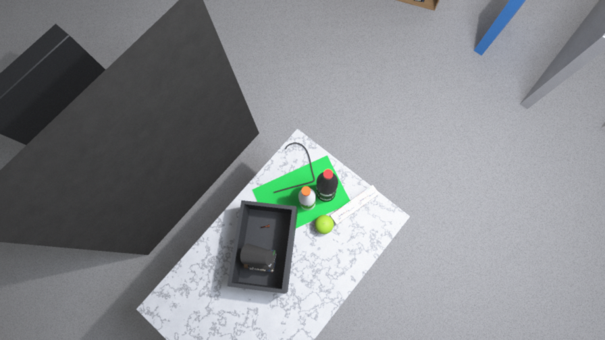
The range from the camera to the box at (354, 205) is 4.7 ft.
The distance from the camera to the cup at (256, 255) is 4.2 ft.
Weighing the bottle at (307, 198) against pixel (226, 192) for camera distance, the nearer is the bottle at (307, 198).
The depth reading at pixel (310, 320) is 4.5 ft.
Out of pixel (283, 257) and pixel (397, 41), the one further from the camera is pixel (397, 41).
